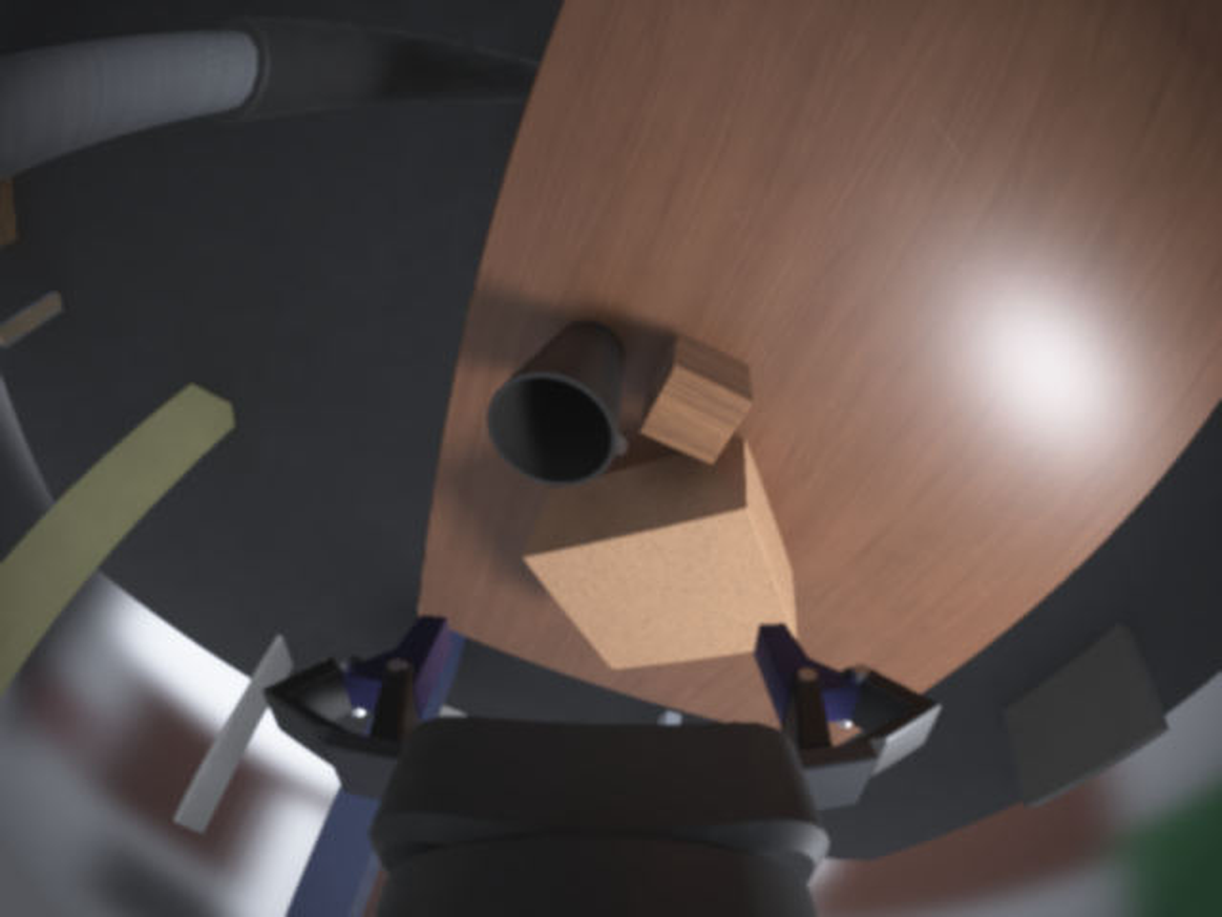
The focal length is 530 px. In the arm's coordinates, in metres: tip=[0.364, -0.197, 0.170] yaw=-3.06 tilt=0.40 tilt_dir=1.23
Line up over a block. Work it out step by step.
Block: at (695, 398)
Going straight down, the gripper lands at: (673, 314)
Gap right in the image ≈ 0.020 m
Gap up in the image ≈ -0.032 m
Image right, in the arm's axes = (cos(yaw), sin(yaw)) = (cos(-3.06), sin(-3.06)) = (-0.997, -0.082)
Image up, in the arm's axes = (-sin(yaw), cos(yaw)) = (0.082, -0.997)
Move = gap right × image right + gap up × image up = 0.020 × (-0.997, -0.082) + (-0.032) × (0.082, -0.997) = (-0.023, 0.030) m
New position = tip + move = (0.364, -0.197) + (-0.023, 0.030) = (0.341, -0.167) m
Distance to move = √((-0.023)² + 0.030²) = 0.038 m
Lined up already (within 0.02 m)? 0.038 ≥ 0.02, so no
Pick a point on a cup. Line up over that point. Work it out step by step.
Cup: at (558, 413)
Going straight down, the gripper lands at: (673, 314)
Gap right in the image ≈ -0.069 m
Gap up in the image ≈ -0.062 m
Image right, in the arm's axes = (cos(yaw), sin(yaw)) = (cos(-3.06), sin(-3.06)) = (-0.997, -0.082)
Image up, in the arm's axes = (-sin(yaw), cos(yaw)) = (0.082, -0.997)
Move = gap right × image right + gap up × image up = -0.069 × (-0.997, -0.082) + (-0.062) × (0.082, -0.997) = (0.064, 0.067) m
New position = tip + move = (0.364, -0.197) + (0.064, 0.067) = (0.428, -0.130) m
Distance to move = √(0.064² + 0.067²) = 0.093 m
Lined up already (within 0.02 m)? 0.093 ≥ 0.02, so no
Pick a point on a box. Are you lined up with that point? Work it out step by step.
Box: at (667, 558)
Going straight down, the gripper lands at: (673, 314)
Gap right in the image ≈ 0.016 m
Gap up in the image ≈ -0.146 m
Image right, in the arm's axes = (cos(yaw), sin(yaw)) = (cos(-3.06), sin(-3.06)) = (-0.997, -0.082)
Image up, in the arm's axes = (-sin(yaw), cos(yaw)) = (0.082, -0.997)
Move = gap right × image right + gap up × image up = 0.016 × (-0.997, -0.082) + (-0.146) × (0.082, -0.997) = (-0.028, 0.144) m
New position = tip + move = (0.364, -0.197) + (-0.028, 0.144) = (0.336, -0.053) m
Distance to move = √((-0.028)² + 0.144²) = 0.147 m
Lined up (within 0.02 m)? 0.147 ≥ 0.02, so no
